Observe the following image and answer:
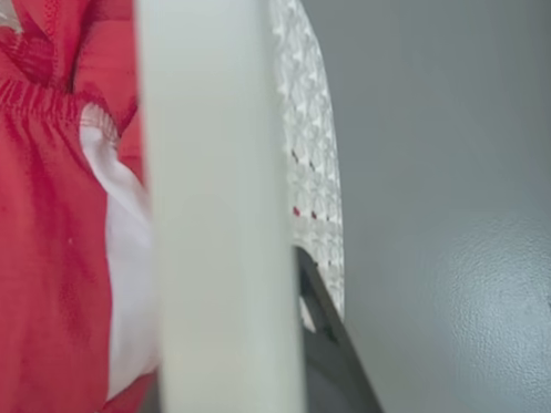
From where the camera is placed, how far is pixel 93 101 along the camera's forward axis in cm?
16.1

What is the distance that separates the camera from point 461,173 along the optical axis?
0.608 feet

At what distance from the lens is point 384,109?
0.634 feet

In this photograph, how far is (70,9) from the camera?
156 mm

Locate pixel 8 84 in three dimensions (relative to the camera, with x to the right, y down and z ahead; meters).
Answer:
(-0.079, -0.037, 0.157)

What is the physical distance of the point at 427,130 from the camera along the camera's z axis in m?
0.189

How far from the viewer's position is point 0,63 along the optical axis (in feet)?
0.534

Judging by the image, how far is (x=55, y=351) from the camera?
13.7 cm

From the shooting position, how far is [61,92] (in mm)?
160

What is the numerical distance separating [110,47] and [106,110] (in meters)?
0.019

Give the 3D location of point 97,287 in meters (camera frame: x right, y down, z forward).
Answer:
(-0.048, 0.022, 0.144)

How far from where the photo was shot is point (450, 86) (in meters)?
0.187

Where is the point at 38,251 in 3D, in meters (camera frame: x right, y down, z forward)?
(-0.061, 0.012, 0.138)
